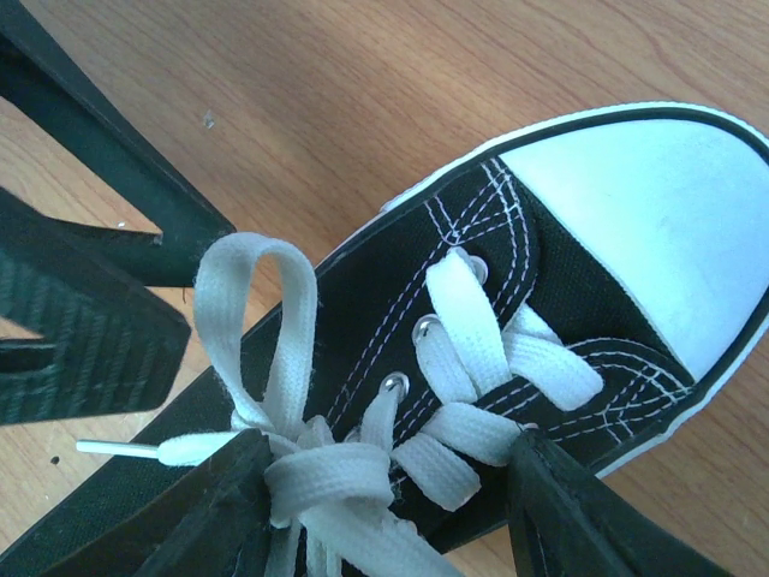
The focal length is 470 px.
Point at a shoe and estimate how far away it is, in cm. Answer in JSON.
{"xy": [567, 285], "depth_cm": 10.5}
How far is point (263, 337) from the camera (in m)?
0.13
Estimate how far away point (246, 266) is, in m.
0.09
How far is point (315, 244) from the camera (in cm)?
16.0
